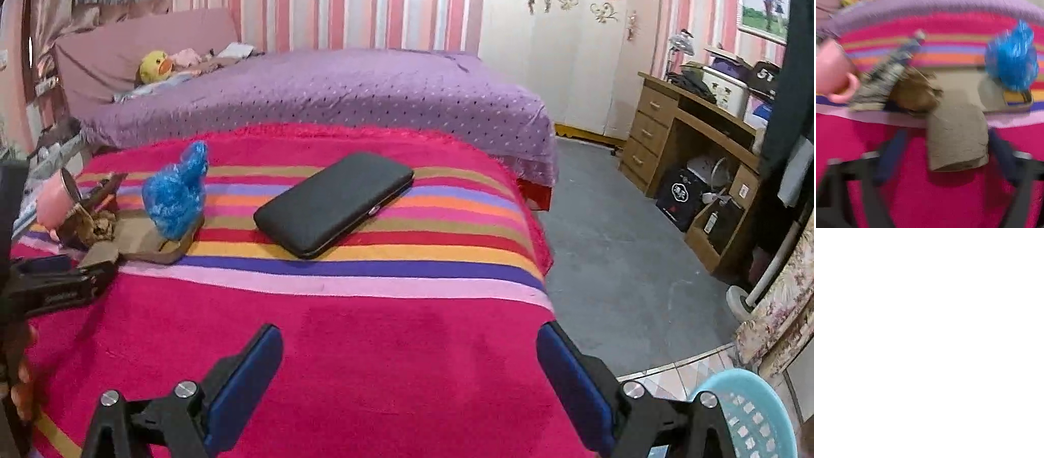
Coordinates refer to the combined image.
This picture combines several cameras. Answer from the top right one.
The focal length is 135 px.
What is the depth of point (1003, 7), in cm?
66.0
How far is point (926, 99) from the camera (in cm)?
11.6
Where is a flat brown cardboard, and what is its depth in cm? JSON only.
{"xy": [958, 141], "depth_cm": 9.9}
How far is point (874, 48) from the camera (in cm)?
22.4
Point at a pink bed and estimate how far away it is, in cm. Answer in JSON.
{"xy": [858, 151], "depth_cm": 11.0}
